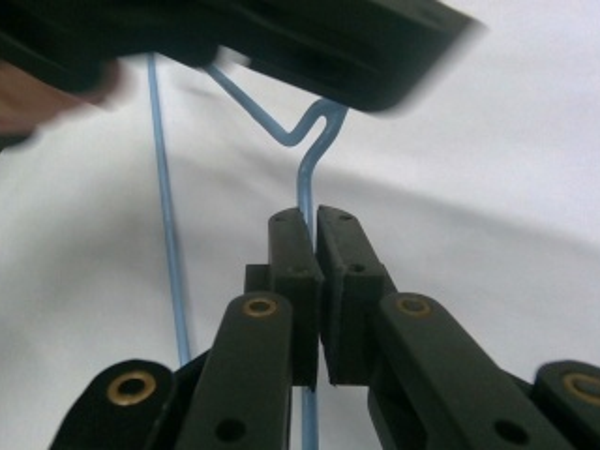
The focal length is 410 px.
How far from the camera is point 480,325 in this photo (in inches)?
5.65

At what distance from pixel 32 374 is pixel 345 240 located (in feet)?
0.629

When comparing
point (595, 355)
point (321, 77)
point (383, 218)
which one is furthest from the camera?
point (383, 218)

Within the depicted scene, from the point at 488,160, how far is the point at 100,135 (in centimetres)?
22.3

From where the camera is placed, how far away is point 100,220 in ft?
0.729

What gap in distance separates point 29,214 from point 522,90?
0.275 meters

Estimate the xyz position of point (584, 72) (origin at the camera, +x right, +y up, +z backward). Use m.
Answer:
(0.112, 0.061, -0.168)

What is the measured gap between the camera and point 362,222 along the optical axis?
17.2cm

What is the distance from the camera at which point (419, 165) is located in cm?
17.5

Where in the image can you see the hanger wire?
(306,154)

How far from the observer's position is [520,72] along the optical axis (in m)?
0.177

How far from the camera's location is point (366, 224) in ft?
0.563

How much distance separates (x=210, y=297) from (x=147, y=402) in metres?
0.132

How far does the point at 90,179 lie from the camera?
239mm

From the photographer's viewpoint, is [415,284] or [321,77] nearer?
[321,77]

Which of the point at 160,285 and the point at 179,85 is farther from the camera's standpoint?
the point at 179,85

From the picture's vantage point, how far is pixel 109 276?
0.204 m

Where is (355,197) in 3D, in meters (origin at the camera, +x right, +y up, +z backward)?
(0.023, 0.012, -0.178)
